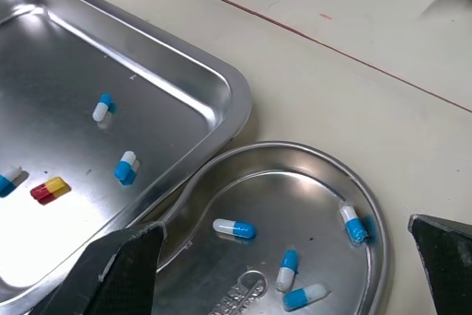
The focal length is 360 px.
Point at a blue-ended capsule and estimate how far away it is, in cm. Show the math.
Pixel: (357, 233)
Edges: (343, 205), (362, 243)
Size in the image = sqrt((362 - 343)^2 + (243 - 205)^2) = 42 px
Real size ≈ 2.2 cm
Distance = focal length * real size / size in the image = 360 * 2.2 / 42 = 18.9 cm
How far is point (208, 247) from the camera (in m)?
0.19
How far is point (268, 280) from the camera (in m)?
0.18
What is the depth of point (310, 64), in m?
0.25
